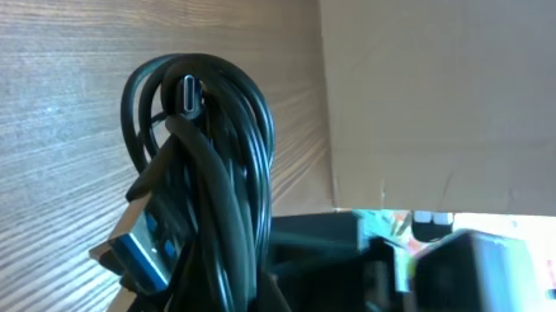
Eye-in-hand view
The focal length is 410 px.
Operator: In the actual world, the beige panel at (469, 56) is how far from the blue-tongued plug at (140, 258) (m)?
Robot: About 0.819 m
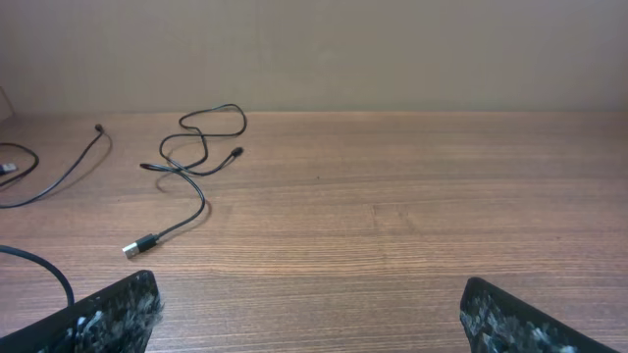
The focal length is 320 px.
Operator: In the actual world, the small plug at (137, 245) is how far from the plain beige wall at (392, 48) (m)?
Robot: About 0.501 m
